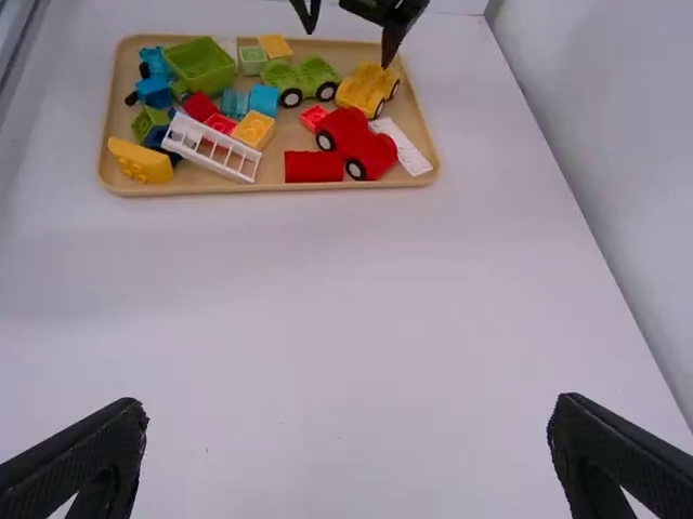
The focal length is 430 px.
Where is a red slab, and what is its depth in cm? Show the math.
Position in the image: (314, 168)
Endpoints: (285, 167), (343, 167)
Size in pixels = 343 - 285 = 58 px
True size ~ 6.4 cm
Depth = focal length * true size / size in pixels = 430 * 6.4 / 58 = 47.4 cm
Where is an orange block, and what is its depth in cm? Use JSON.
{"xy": [253, 130], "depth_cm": 47.4}
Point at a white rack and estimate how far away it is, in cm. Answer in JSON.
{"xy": [210, 147], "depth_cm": 45.6}
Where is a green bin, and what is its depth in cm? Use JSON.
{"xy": [204, 66], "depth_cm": 51.1}
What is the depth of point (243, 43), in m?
0.579
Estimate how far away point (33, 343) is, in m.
0.349
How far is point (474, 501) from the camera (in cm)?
34.0
